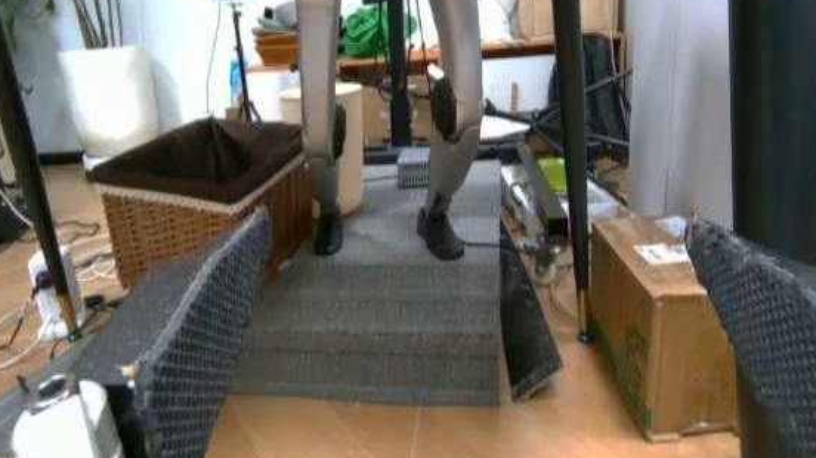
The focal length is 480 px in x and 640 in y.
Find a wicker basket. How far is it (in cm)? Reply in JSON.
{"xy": [155, 226], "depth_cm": 97.5}
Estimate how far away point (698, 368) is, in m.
0.755
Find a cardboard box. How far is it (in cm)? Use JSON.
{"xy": [655, 325], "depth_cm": 73.7}
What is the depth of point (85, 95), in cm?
227.8
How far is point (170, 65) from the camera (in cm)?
264.5
